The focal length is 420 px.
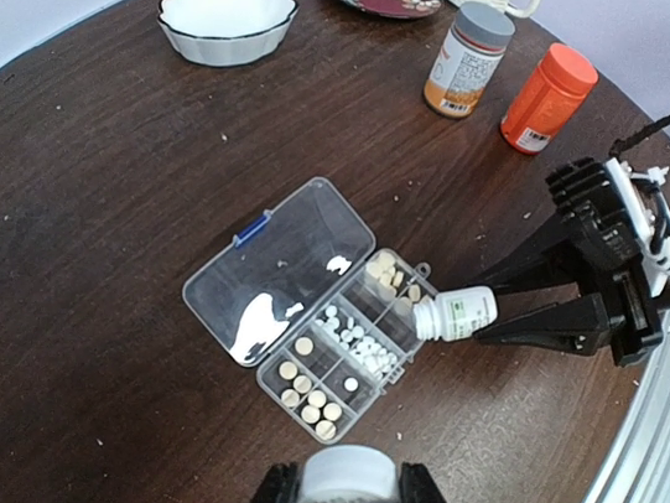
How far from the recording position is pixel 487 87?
16.69 inches

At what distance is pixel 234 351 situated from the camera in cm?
25.4

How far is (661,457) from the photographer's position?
26.0cm

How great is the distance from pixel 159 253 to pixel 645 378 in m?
0.424

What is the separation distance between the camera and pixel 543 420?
0.267m

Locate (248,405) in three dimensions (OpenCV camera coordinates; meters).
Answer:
(-0.055, 0.096, 0.246)

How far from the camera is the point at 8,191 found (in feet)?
0.928

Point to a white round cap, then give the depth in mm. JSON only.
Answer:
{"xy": [348, 493], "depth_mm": 74}

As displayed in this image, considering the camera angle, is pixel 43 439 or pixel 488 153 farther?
pixel 488 153

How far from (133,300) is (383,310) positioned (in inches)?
6.82

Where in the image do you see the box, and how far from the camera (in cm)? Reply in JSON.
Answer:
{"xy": [321, 332], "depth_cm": 27.0}

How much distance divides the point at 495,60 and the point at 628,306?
24.2 cm

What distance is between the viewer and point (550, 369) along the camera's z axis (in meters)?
0.286

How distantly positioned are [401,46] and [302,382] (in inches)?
14.68

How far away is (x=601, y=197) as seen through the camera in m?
0.136

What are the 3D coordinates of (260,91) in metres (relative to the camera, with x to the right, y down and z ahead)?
(-0.069, -0.149, 0.365)

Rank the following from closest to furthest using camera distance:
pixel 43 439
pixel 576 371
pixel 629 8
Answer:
pixel 43 439
pixel 576 371
pixel 629 8

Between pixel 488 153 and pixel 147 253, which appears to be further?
pixel 488 153

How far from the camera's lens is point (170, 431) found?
0.756 ft
